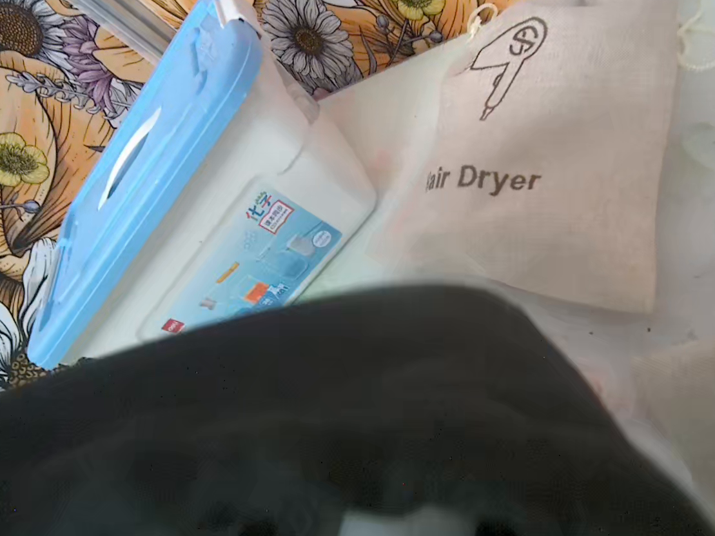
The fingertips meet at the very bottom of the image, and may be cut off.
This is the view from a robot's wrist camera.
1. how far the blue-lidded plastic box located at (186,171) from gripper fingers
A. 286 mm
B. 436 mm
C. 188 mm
A
